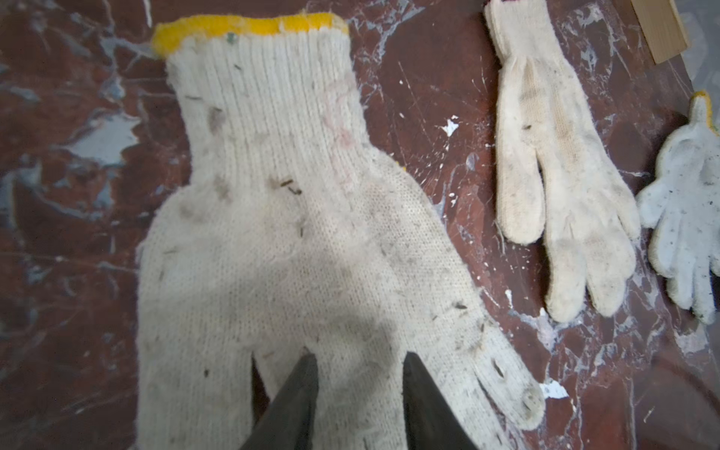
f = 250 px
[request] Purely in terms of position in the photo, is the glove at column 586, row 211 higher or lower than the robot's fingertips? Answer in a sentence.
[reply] The glove at column 586, row 211 is higher in the photo.
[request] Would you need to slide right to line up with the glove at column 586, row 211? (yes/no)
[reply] yes
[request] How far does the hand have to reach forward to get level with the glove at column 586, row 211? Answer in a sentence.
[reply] It's 0.101 m.
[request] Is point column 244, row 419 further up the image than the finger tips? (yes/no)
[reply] No.
